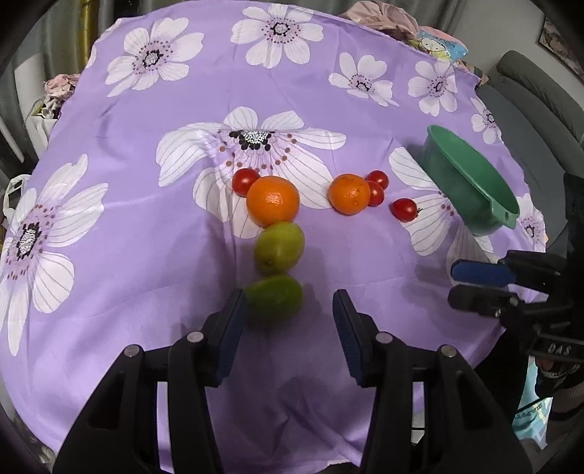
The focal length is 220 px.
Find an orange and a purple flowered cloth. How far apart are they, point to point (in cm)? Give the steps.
Orange: pixel (272, 199), depth ≈ 17.3 cm
Purple flowered cloth: pixel (130, 239), depth ≈ 16.0 cm
Difference in the image plane ≈ 13.1 cm
Depth difference = 17.3 - 16.0 = 1.3 cm
Total distance = √(difference in the image plane² + depth difference²) = √(13.1² + 1.3²) = 13.2 cm
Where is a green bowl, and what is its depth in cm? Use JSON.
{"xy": [475, 188], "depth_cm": 19.9}
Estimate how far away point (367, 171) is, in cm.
27.3
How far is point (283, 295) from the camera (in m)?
0.140
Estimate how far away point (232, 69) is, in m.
0.403
